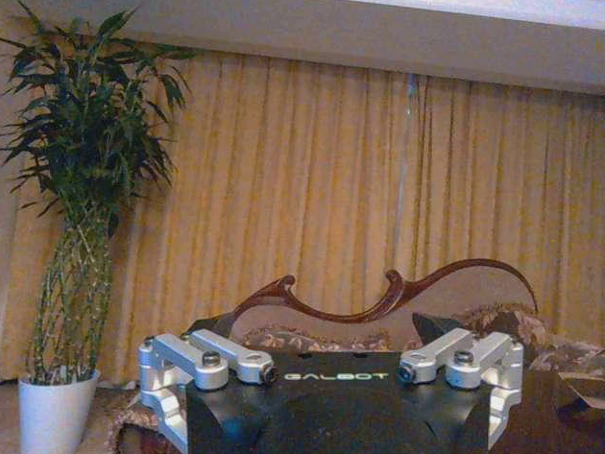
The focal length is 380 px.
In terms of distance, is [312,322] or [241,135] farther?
[241,135]

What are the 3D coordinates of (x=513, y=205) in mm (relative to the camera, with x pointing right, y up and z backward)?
(1466, 147, -2608)

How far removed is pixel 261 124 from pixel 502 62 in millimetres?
1545

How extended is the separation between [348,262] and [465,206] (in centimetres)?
90.2

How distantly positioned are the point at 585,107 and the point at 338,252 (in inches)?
81.69

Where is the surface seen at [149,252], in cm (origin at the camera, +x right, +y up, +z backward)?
(-99.3, -16.8, -245.1)

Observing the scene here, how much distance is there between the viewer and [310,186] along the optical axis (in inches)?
99.83

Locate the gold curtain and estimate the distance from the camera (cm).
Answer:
(331,188), 254.3 cm

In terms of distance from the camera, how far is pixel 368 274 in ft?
8.181

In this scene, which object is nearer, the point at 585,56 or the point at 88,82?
the point at 88,82

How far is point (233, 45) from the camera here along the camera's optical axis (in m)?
2.420

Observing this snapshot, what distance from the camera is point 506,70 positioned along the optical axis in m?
2.371

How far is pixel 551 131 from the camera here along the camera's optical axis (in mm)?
2667

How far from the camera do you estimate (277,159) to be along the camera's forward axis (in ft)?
8.326

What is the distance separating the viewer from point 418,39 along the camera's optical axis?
2121 mm

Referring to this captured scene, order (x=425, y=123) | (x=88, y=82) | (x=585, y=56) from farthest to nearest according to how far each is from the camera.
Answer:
1. (x=425, y=123)
2. (x=585, y=56)
3. (x=88, y=82)

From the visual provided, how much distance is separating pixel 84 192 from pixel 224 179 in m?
0.915

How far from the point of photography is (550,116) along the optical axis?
8.778 ft

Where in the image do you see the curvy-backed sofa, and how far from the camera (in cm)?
[380,304], 199.8 cm

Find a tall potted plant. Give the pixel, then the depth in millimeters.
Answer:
(78, 188), 1759 millimeters
